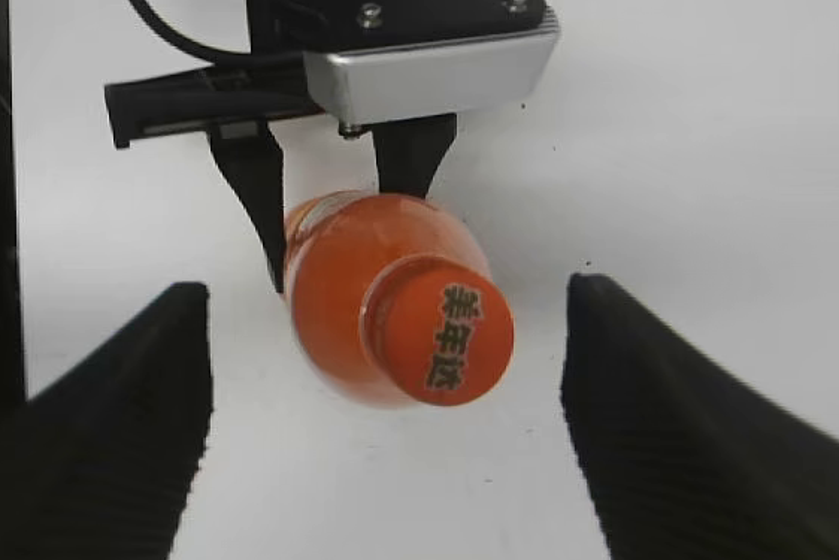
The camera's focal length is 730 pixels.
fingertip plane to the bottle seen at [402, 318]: 25 mm.
